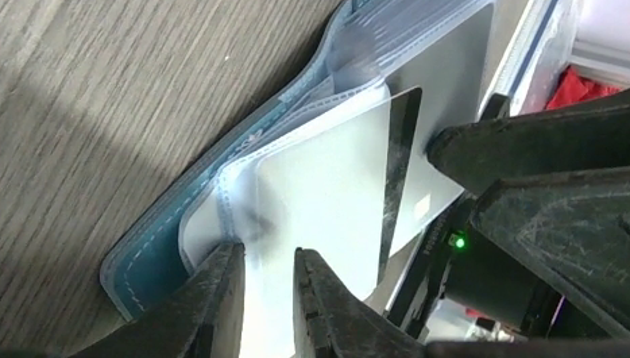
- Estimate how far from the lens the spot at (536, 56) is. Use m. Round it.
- Approx. 0.43 m
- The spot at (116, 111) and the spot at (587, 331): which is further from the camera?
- The spot at (587, 331)
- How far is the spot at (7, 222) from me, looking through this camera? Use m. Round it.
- Approx. 0.09 m
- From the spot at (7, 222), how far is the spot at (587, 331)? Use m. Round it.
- Approx. 0.31 m
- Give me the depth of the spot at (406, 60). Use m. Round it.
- Approx. 0.16 m
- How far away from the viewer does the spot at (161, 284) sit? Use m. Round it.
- Approx. 0.13 m
